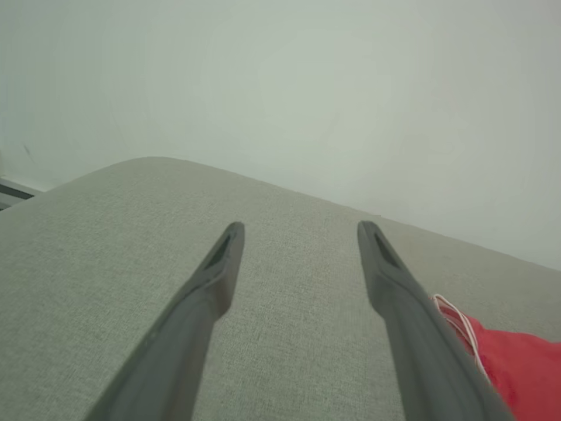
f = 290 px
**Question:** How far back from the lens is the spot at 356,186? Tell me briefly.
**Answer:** Roughly 671 mm.

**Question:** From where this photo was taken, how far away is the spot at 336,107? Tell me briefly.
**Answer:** Estimated at 614 mm.

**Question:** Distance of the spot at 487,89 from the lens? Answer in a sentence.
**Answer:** It's about 549 mm away.

